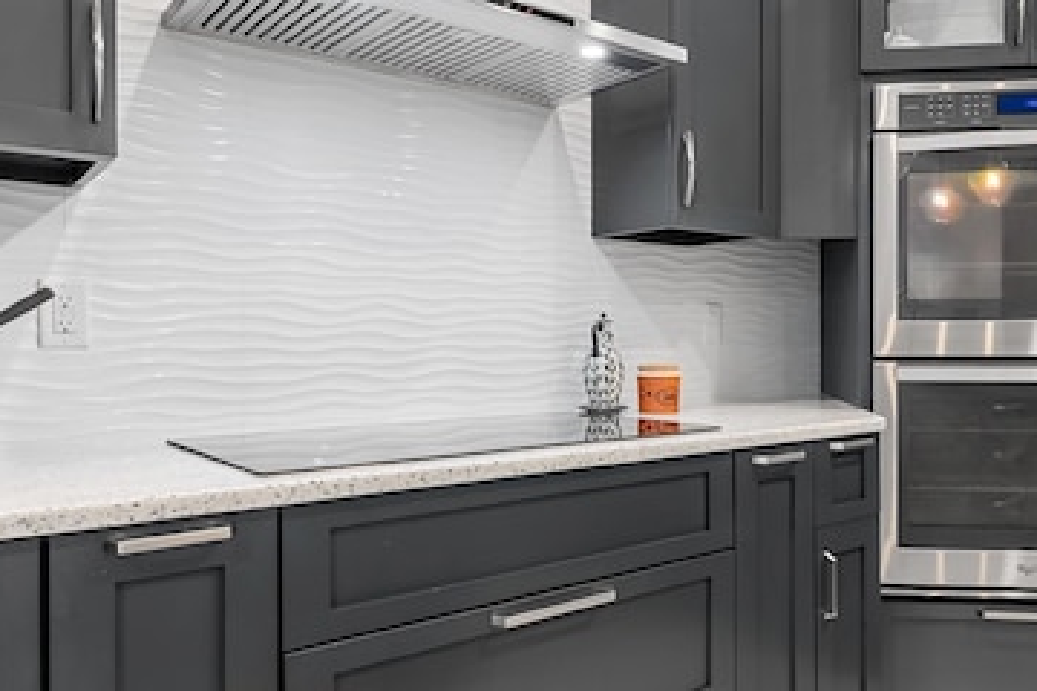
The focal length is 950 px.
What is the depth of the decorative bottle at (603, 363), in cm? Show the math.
Edge pixels: (603, 312), (603, 415)
Actual size ≈ 25.5 cm
Size in the image = 415 - 312 = 103 px
Distance from the camera = focal length × actual size / size in the image = 950 × 25.5 / 103 = 235.2 cm
